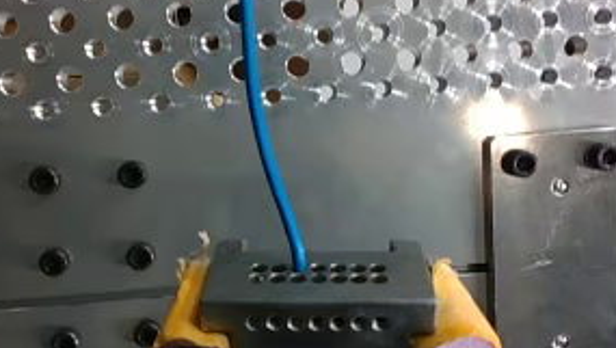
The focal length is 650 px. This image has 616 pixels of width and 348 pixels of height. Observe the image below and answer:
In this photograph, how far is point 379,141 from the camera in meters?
0.238

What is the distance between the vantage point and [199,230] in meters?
0.238

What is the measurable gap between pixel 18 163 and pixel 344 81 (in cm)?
12.0

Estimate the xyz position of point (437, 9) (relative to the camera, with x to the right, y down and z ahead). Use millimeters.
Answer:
(46, -58, 233)

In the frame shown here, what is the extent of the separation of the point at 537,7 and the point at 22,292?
21.3cm

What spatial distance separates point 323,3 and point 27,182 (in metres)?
0.123

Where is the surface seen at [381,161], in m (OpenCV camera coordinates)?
(0.027, -0.005, 0.239)

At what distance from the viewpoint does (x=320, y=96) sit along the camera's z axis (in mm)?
235

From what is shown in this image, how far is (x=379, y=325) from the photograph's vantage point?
0.358 ft

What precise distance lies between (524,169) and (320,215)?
75 mm

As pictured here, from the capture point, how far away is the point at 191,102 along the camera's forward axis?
233mm

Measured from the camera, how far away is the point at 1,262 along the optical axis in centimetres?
23.6

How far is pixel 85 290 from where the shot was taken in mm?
239

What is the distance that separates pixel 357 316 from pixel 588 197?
0.162 meters

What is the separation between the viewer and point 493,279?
243 mm

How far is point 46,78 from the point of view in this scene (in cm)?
23.0

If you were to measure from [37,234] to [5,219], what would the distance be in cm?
1.2

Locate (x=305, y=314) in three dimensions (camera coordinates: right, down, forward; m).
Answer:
(0.000, 0.024, 0.108)
